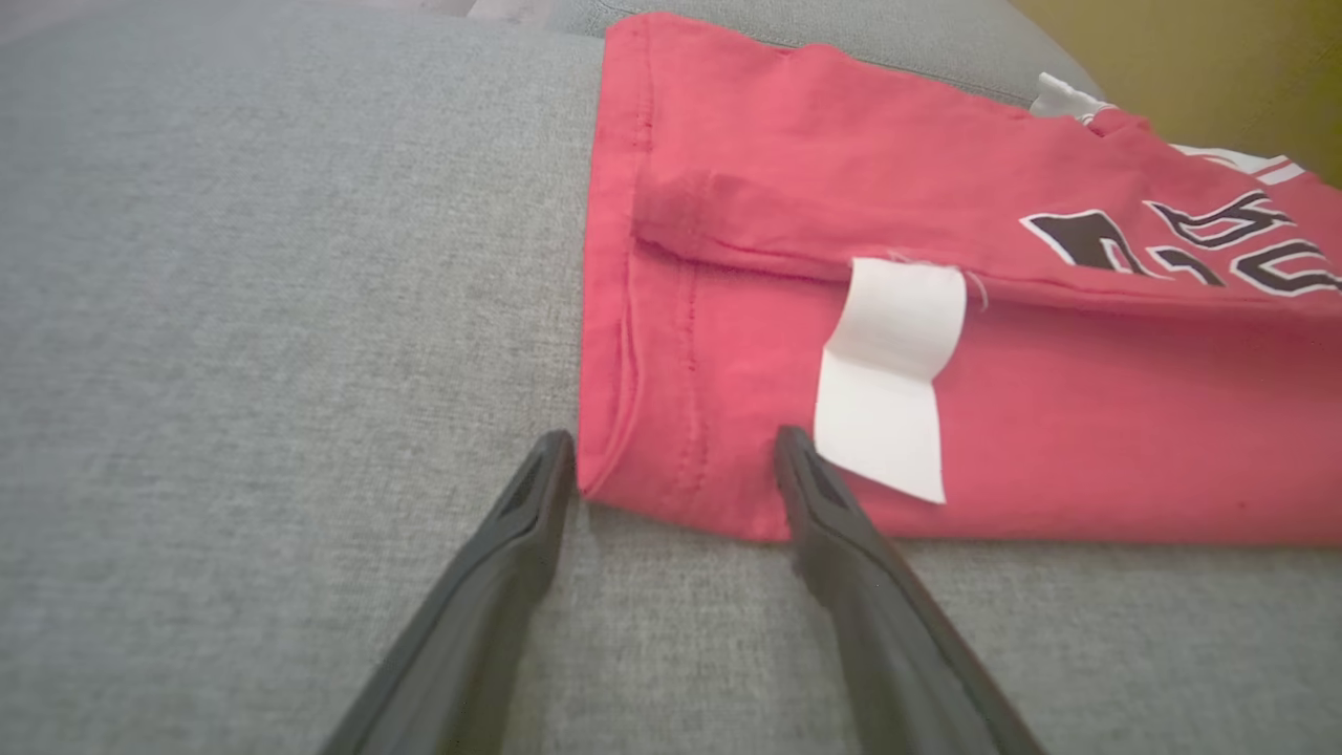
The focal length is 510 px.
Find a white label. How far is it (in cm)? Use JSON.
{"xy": [892, 379], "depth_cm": 11.4}
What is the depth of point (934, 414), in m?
0.11
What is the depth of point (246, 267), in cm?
11.3
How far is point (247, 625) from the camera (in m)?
0.07
